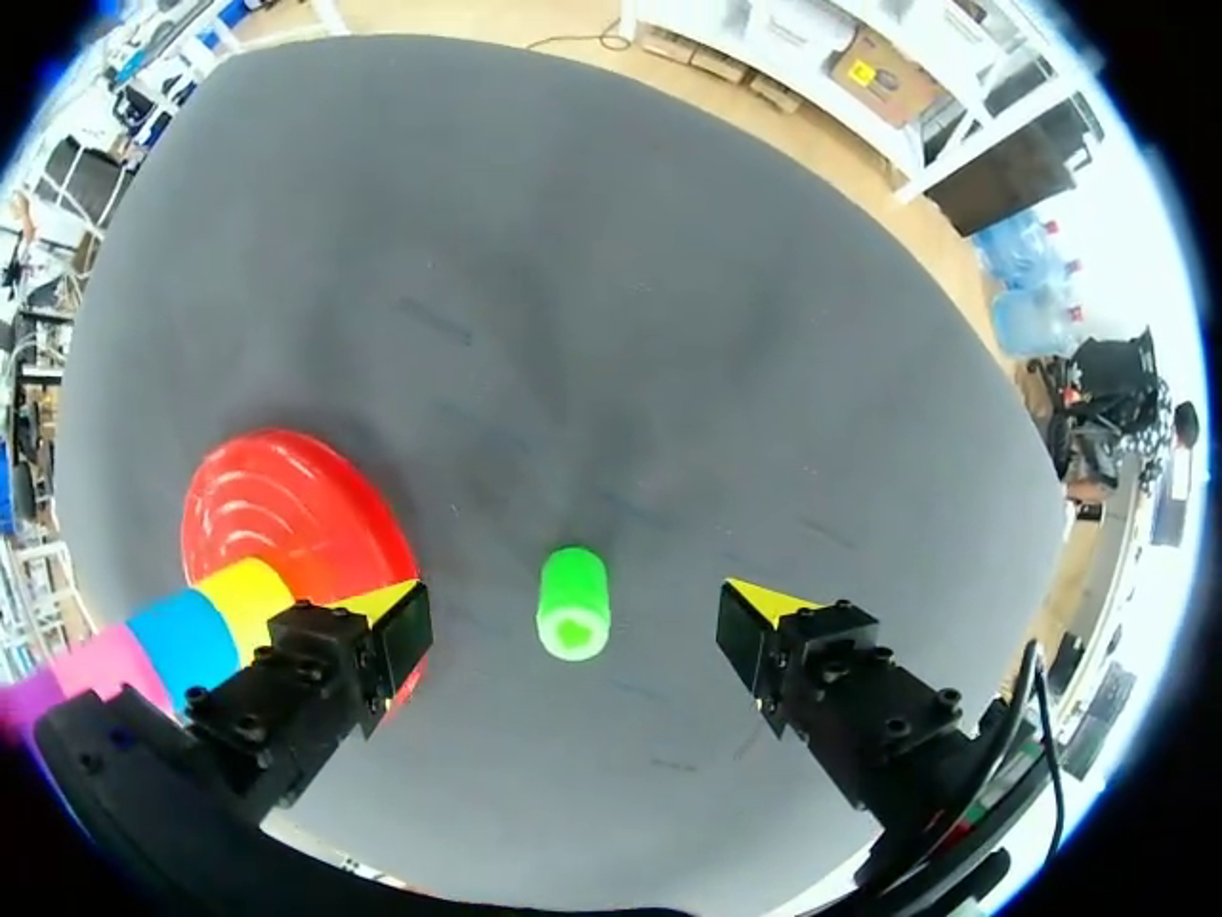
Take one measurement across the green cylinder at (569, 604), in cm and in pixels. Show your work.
Physical span ≈ 2.4 cm
Edges: (539, 604), (610, 604)
Apparent span = 610 − 539 = 71 px
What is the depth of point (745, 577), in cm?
17.6
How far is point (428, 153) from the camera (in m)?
0.16
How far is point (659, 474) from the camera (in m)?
0.17
